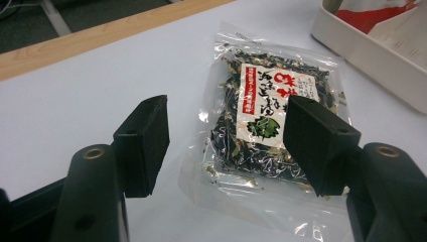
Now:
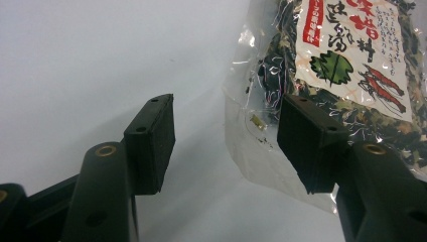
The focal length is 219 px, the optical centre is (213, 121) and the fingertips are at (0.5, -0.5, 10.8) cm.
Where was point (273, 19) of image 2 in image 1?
[221, 101]
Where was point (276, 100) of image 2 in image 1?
[224, 154]
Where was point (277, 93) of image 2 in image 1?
[224, 150]
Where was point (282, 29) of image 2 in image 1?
[226, 107]
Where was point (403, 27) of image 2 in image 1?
[319, 90]
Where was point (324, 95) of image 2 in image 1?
[259, 146]
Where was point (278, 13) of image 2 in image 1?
[224, 96]
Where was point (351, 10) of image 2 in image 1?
[278, 85]
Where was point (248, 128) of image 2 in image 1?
[203, 175]
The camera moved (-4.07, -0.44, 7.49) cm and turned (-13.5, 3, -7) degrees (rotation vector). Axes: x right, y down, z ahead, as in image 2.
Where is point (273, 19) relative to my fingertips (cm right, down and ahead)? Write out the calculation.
Match in image 1: (221, 101)
Lens distortion: small
Without the rotation = (221, 101) rotated by (13.5, -3, 7) degrees = (215, 47)
Shift in x = 215 − 273 = -58 px
Pixels from centre = 215 − 213 = 2 px
Depth = (focal length × move right − pixels from centre × move ahead) / shift = (219 × (-4.07) − 2 × 7.49) / (-58) = (-891.33 − 14.98) / (-58) = -906.31 / (-58) = 15.6 cm
Right of the camera = (x − centre x) × depth / focal length = (273 − 213) × 15.6 / 219 = 4.3 cm
Down from the camera = (y − centre y) × depth / focal length = (19 − 121) × 15.6 / 219 = -7.3 cm
Offset = (right, down, depth) − fingertips = (4.3, -7.3, 15.6) − (0.5, -0.5, 10.8) = (3.8, -6.8, 4.8) cm
Would closing now pinch that exact spot? no
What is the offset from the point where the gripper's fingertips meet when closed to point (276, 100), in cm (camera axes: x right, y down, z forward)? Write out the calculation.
Match in image 1: (224, 154)
Lens distortion: small
Without the rotation = (224, 154) rotated by (13.5, -3, 7) degrees = (212, 103)
Shift in x = 212 − 276 = -64 px
Pixels from centre = 212 − 213 = -1 px
Depth = (focal length × move right − pixels from centre × move ahead) / shift = (219 × (-4.07) − (-1) × 7.49) / (-64) = (-891.33 − (-7.49)) / (-64) = -883.84 / (-64) = 13.8 cm
Right of the camera = (x − centre x) × depth / focal length = (276 − 213) × 13.8 / 219 = 4.0 cm
Down from the camera = (y − centre y) × depth / focal length = (100 − 121) × 13.8 / 219 = -1.3 cm
Offset = (right, down, depth) − fingertips = (4.0, -1.3, 13.8) − (0.5, -0.5, 10.8) = (3.5, -0.8, 3.0) cm
Would closing now pinch that exact spot? no
